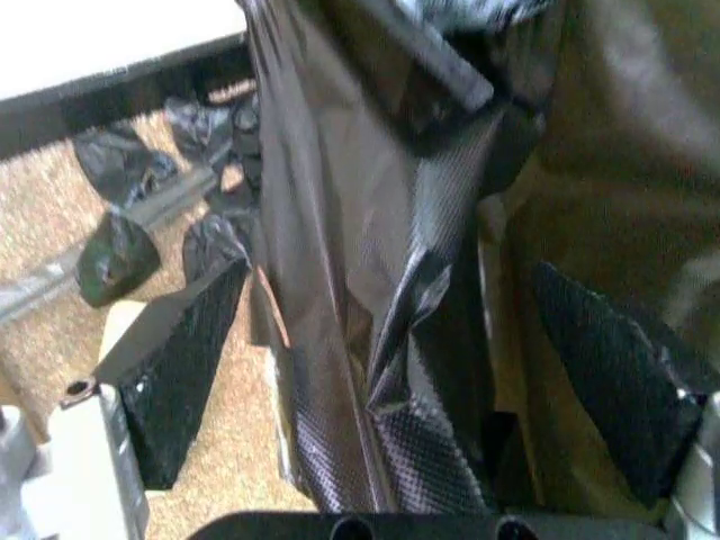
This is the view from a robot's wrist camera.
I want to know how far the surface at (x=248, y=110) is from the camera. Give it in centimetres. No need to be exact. 39
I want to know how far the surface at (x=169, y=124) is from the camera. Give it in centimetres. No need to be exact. 36
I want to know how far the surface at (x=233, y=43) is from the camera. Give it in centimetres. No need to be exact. 36
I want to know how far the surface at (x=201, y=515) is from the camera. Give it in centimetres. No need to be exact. 30
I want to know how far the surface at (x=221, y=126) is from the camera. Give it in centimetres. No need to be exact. 37
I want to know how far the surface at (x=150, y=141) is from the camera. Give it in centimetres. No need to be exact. 36
